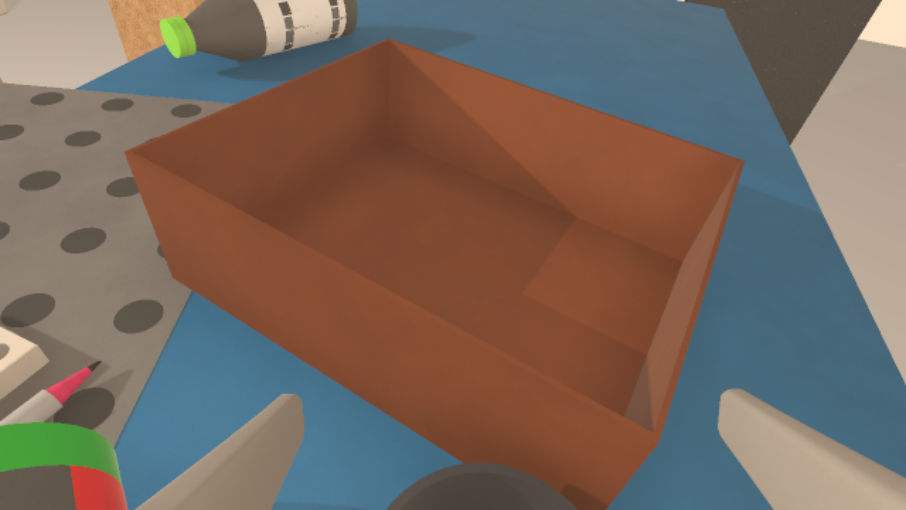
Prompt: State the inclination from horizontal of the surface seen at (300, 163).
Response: 90 degrees.

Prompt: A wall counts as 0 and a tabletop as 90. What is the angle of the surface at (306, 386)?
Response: 90 degrees.

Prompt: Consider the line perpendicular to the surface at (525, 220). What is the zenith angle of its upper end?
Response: 0 degrees.

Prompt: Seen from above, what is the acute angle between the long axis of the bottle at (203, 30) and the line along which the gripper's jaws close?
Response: 49 degrees.

